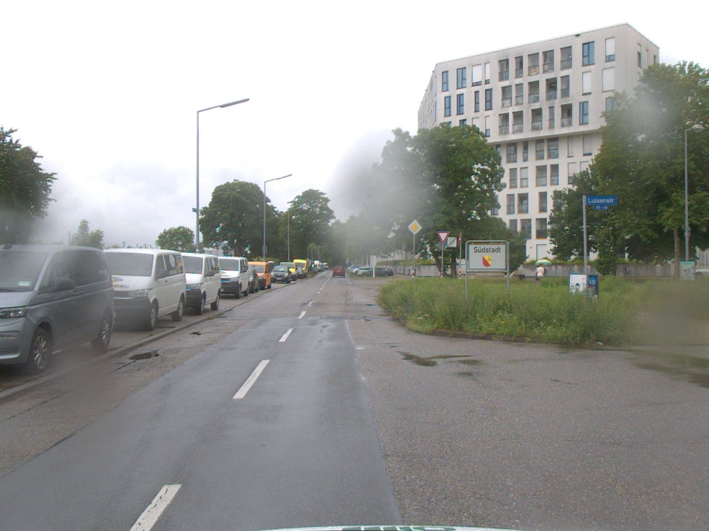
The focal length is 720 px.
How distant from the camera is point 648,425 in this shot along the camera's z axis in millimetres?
6786

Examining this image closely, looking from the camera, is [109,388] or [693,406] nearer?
[693,406]

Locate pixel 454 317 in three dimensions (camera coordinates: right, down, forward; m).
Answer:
(2.33, 1.16, 16.55)

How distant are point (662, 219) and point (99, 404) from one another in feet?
166

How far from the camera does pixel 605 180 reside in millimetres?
54917

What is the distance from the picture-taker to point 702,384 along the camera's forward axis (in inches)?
364

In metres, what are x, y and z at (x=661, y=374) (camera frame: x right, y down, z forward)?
(4.32, 1.46, 10.03)

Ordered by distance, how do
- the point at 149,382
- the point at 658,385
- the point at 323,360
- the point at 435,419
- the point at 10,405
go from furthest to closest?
the point at 323,360, the point at 149,382, the point at 658,385, the point at 10,405, the point at 435,419

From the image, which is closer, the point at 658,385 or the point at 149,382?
the point at 658,385

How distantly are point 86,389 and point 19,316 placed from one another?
176 centimetres

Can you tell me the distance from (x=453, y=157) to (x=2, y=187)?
3374 cm

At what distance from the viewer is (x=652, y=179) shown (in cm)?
5210

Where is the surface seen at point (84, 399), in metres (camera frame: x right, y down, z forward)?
(-3.31, 1.57, 8.82)

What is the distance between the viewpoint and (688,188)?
5314cm

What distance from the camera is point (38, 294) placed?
35.6ft

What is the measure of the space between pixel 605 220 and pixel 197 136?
3657 centimetres

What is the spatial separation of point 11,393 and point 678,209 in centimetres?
5073

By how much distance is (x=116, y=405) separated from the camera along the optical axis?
829cm

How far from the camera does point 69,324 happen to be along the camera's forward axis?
1149 centimetres

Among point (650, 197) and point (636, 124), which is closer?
point (636, 124)

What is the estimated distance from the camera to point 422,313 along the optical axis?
59.9 feet

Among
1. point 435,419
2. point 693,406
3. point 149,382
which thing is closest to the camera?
point 435,419

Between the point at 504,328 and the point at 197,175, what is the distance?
68.3 ft
